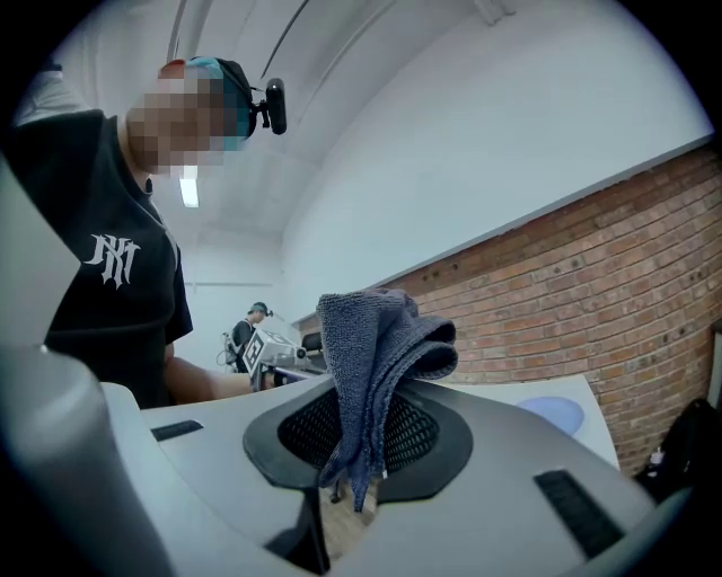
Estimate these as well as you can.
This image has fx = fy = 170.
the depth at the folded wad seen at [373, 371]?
Roughly 8.7 cm from the viewpoint.
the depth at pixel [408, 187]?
Roughly 85.4 cm from the viewpoint.
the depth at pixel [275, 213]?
Roughly 235.5 cm from the viewpoint.
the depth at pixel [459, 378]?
Roughly 78.6 cm from the viewpoint.
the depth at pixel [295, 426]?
Roughly 5.9 cm from the viewpoint.
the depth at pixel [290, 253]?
Roughly 234.7 cm from the viewpoint.
